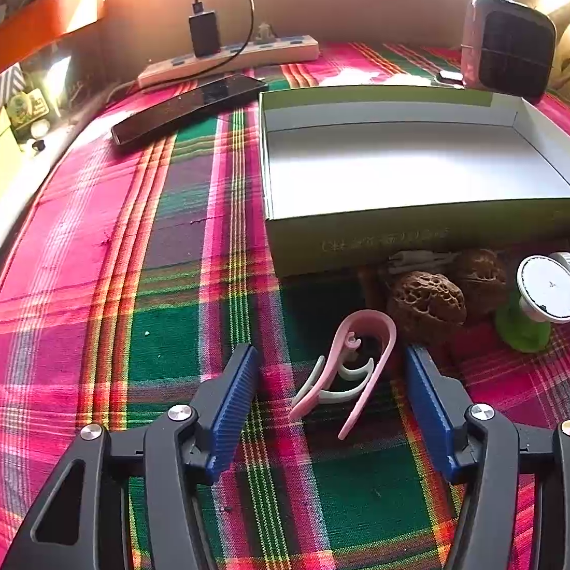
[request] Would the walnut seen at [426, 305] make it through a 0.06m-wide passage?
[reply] Yep.
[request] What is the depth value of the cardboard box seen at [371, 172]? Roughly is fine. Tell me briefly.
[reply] Along the camera's viewing axis, the cardboard box seen at [371, 172] is 0.20m out.
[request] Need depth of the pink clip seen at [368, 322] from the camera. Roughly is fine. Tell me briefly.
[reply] The distance between the lens and the pink clip seen at [368, 322] is 0.12m.
